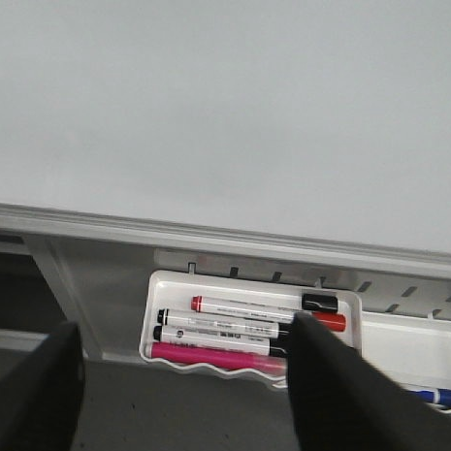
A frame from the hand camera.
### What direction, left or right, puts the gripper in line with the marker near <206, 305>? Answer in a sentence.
The lateral correction needed for the marker near <206, 305> is to the right.

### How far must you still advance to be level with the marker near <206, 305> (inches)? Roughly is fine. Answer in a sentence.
The fingertips would draw even with the marker near <206, 305> after a forward move of 11 inches.

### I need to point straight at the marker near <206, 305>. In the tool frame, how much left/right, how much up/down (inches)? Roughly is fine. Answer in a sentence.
Aligning the claw with the marker near <206, 305> in the tool frame takes 1 inch to the right and 6 inches down.

